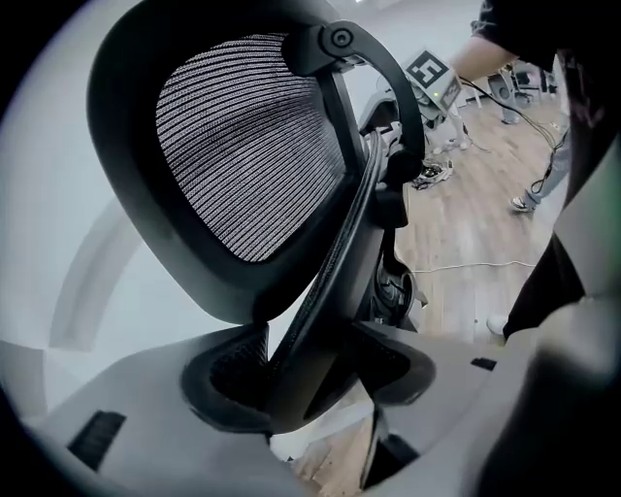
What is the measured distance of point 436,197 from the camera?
1.09 meters

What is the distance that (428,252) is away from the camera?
897mm

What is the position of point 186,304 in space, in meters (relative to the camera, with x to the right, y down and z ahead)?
(-0.570, 0.256, 0.525)

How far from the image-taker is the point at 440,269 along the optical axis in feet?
2.58

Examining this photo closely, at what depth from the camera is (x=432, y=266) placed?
83.0cm

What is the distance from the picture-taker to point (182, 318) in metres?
0.50

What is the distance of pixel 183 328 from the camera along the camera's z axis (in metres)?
0.49

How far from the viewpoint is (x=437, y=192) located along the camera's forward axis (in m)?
1.11

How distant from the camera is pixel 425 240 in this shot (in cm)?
96.4

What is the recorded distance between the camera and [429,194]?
115.3cm
